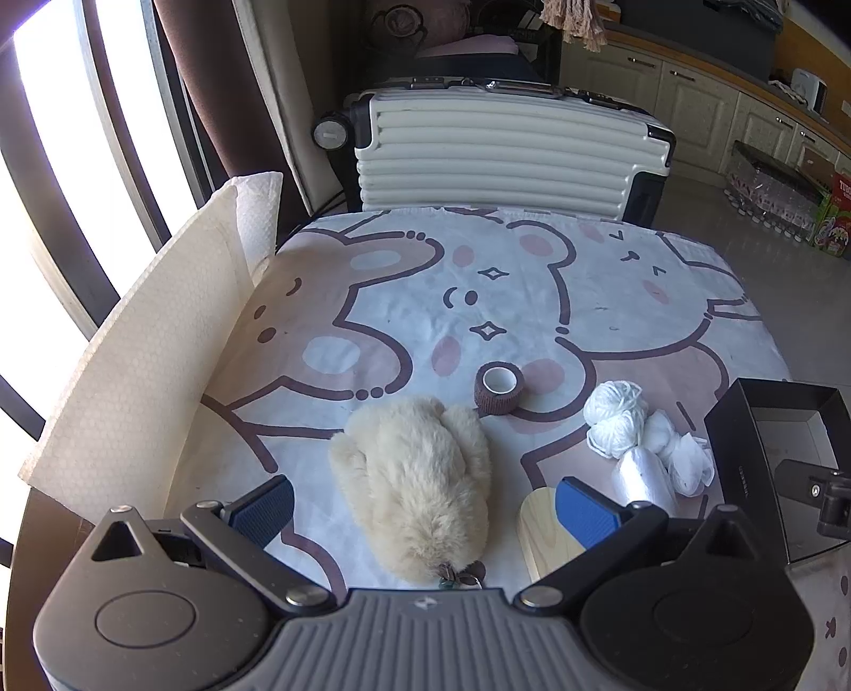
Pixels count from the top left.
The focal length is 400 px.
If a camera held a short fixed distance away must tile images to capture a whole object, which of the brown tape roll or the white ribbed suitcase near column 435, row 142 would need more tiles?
the white ribbed suitcase

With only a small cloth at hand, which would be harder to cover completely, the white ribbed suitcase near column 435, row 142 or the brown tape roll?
the white ribbed suitcase

